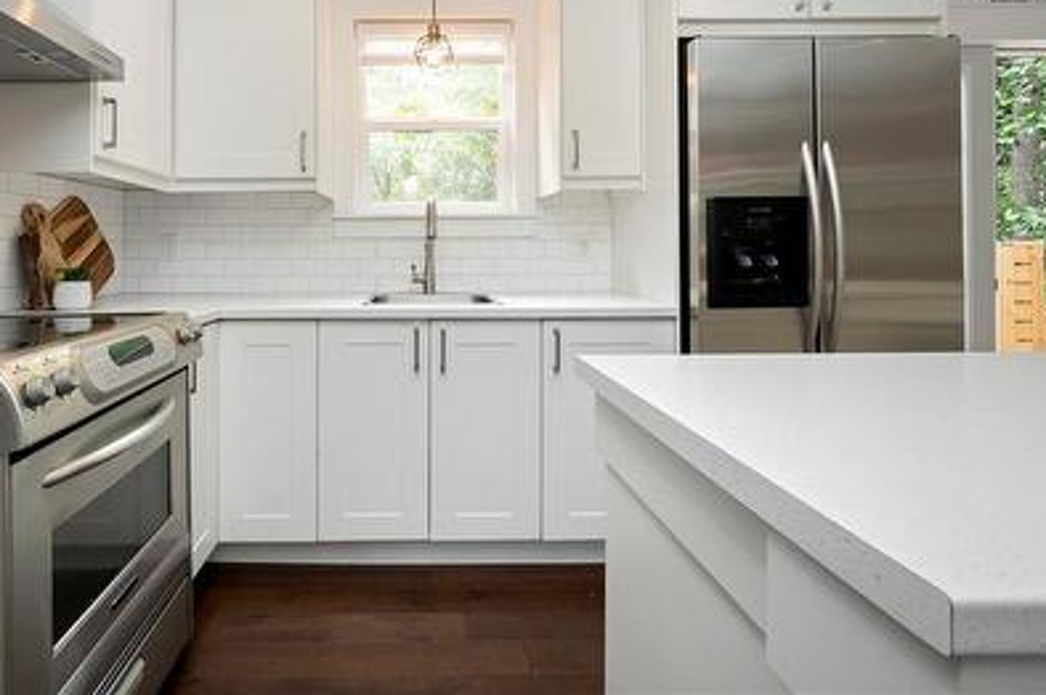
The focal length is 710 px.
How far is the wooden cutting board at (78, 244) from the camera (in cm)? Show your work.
Opposite edges: (56, 204), (101, 291)
True size ≈ 36.4 cm
Apparent size = sqrt((101 - 56)^2 + (291 - 204)^2) = 98 px
Depth = focal length * true size / apparent size = 710 * 36.4 / 98 = 263.7 cm
